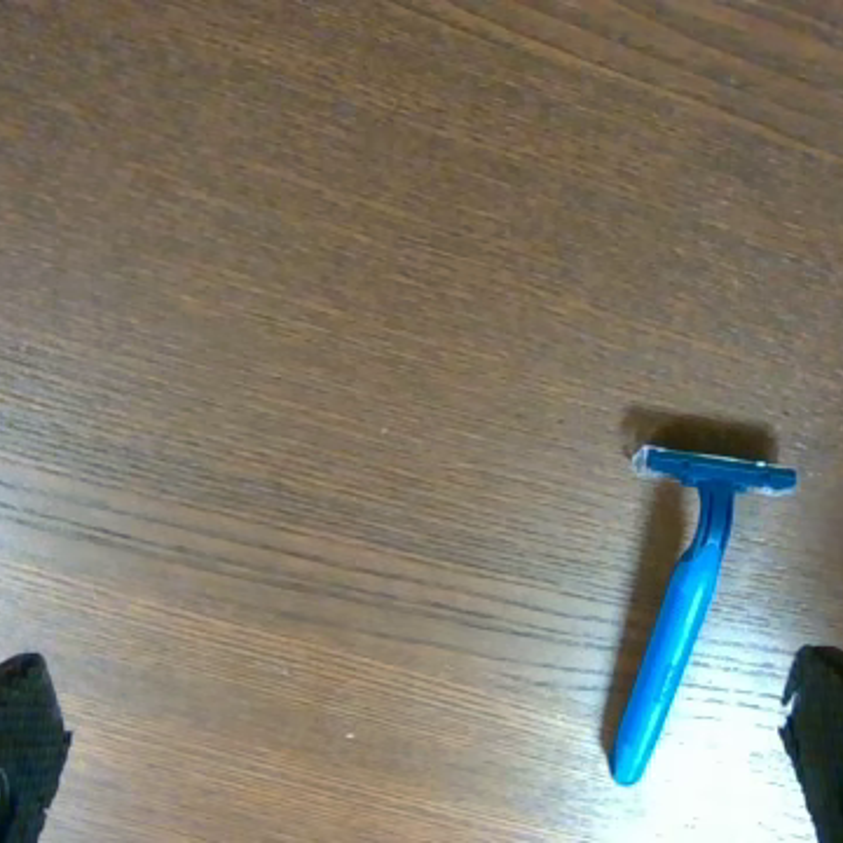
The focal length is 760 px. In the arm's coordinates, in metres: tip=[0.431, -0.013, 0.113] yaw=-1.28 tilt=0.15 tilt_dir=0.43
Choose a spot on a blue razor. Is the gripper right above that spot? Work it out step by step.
Blue razor: pixel (720, 476)
Going straight down, the gripper lands at: (440, 415)
Offset right in the picture ~ 0.075 m
Offset up in the picture ~ -0.013 m
Picture right, in the arm's axes = (cos(yaw), sin(yaw)) = (cos(-1.28), sin(-1.28)) = (0.287, -0.958)
Picture up, in the arm's axes = (-sin(yaw), cos(yaw)) = (0.958, 0.287)
Move = offset right * picture right + offset up * picture up = 0.075 * (0.287, -0.958) + (-0.013) * (0.958, 0.287) = (0.009, -0.076) m
Goal = tip + move = (0.431, -0.013) + (0.009, -0.076) = (0.440, -0.089) m
Length of the move = sqrt(0.009**2 + (-0.076)**2) = 0.077 m
Lined up (within 0.02 m)? 0.077 >= 0.02, so no
